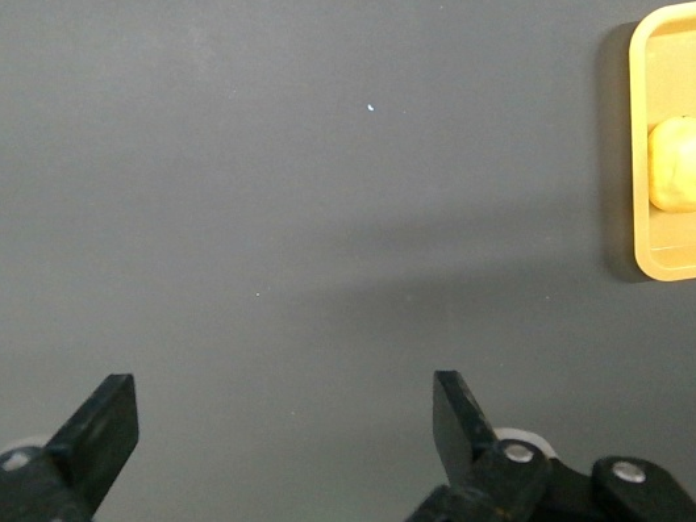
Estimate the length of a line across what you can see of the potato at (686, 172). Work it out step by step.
Actual span ~ 9.0 cm
Opposite edges: (686, 116), (686, 212)
Span in the image = 212 - 116 = 96 px
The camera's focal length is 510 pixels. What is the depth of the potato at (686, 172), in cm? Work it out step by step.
Depth = focal length * actual span / span in the image = 510 * 9.0 / 96 = 47.8 cm
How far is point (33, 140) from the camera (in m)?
0.507
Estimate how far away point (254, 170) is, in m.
0.512
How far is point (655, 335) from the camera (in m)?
0.542
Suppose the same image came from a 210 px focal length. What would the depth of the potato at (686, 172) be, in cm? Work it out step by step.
Depth = focal length * actual span / span in the image = 210 * 9.0 / 96 = 19.7 cm
